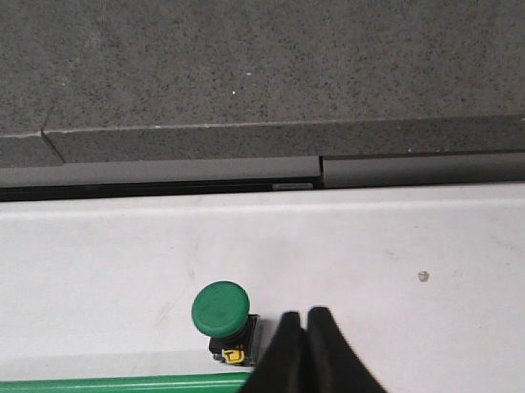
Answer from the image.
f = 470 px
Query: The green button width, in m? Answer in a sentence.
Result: Measured across, the green button comes to 0.036 m.
